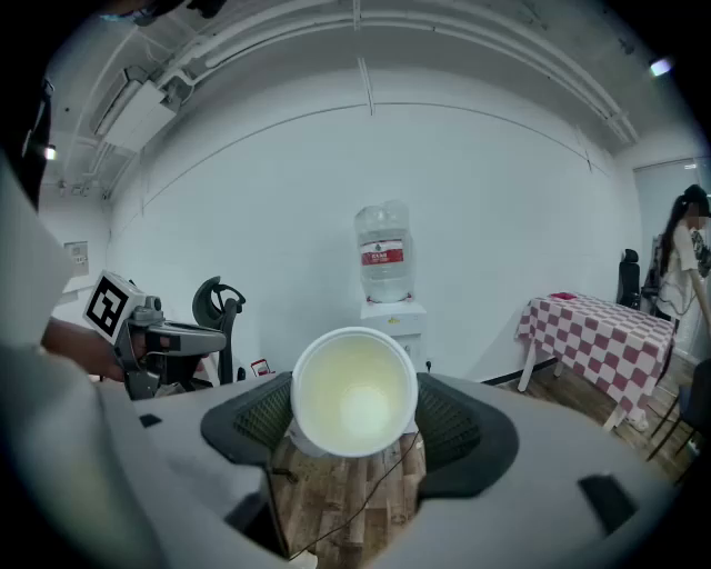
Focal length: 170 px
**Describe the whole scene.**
A gripper holds a pale cup in a room with white walls and a wood-look floor, facing a water dispenser topped with a large clear bottle. On the left are an office chair and another gripper-like device with a black-and-white marker cube. On the right, a person with long dark hair stands near a cloth-covered table.

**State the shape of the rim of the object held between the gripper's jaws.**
Round, like a circle.

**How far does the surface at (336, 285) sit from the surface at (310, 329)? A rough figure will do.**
Looks like 338 millimeters.

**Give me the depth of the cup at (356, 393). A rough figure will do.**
That's 97 millimeters.

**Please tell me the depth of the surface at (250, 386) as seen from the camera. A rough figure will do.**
65 millimeters or so.

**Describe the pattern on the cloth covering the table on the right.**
The cloth has a checkered pattern of reddish-pink and white squares.

